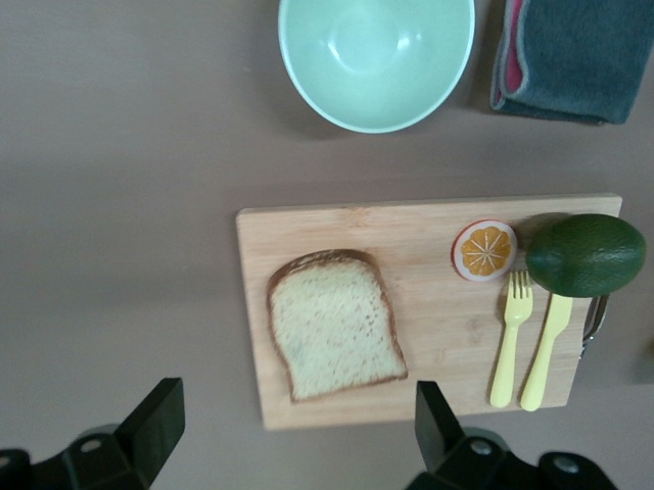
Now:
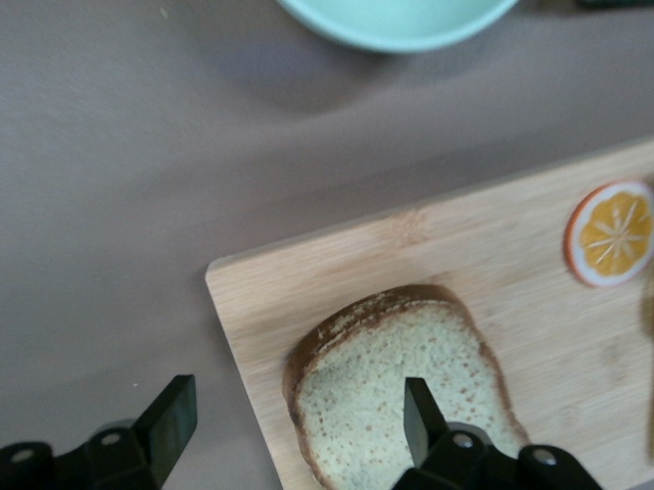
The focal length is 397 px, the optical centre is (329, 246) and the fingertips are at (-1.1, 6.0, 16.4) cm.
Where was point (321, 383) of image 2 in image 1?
[286, 290]
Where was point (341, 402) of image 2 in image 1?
[295, 304]
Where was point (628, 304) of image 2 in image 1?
[489, 296]
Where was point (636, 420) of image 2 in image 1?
[482, 371]
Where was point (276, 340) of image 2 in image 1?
[268, 261]
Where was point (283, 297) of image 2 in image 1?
[277, 238]
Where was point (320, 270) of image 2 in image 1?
[301, 228]
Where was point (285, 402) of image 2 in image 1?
[265, 297]
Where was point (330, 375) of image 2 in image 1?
[292, 287]
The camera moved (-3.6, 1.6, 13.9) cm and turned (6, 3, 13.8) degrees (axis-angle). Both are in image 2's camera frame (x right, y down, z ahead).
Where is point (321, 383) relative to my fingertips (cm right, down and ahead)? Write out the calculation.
Match in image 1: (286, 290)
Lens distortion: small
Corrected for the turn = (286, 290) rotated by (-6, -3, -13.8) degrees = (281, 345)
Parallax in x = 281 − 321 = -40 px
Pixels from centre = 281 − 329 = -48 px
Depth = (focal length × move right − pixels from centre × move ahead) ÷ parallax = (397 × (-3.6) − (-48) × 13.9) ÷ (-40) = (-1429.2 − (-667.2)) ÷ (-40) = -762 ÷ (-40) = 19.1 cm
Right of the camera = (x − centre x) × depth ÷ focal length = (321 − 329) × 19.1 ÷ 397 = -0.4 cm
Down from the camera = (y − centre y) × depth ÷ focal length = (383 − 246) × 19.1 ÷ 397 = 6.6 cm
From the fingertips = (right, down, depth) − fingertips = (-0.4, 6.6, 19.1) − (-1.1, 6.0, 16.4) = (0.7, 0.6, 2.7) cm
Between the fingers? no
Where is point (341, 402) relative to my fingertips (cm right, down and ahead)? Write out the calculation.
Match in image 1: (295, 304)
Lens distortion: small
Corrected for the turn = (295, 304) rotated by (-6, -3, -13.8) degrees = (293, 357)
Parallax in x = 293 − 341 = -48 px
Pixels from centre = 293 − 329 = -36 px
Depth = (focal length × move right − pixels from centre × move ahead) ÷ parallax = (397 × (-3.6) − (-36) × 13.9) ÷ (-48) = (-1429.2 − (-500.4)) ÷ (-48) = -928.8 ÷ (-48) = 19.3 cm
Right of the camera = (x − centre x) × depth ÷ focal length = (341 − 329) × 19.3 ÷ 397 = 0.6 cm
Down from the camera = (y − centre y) × depth ÷ focal length = (402 − 246) × 19.3 ÷ 397 = 7.6 cm
From the fingertips = (right, down, depth) − fingertips = (0.6, 7.6, 19.3) − (-1.1, 6.0, 16.4) = (1.7, 1.6, 2.9) cm
Between the fingers? no
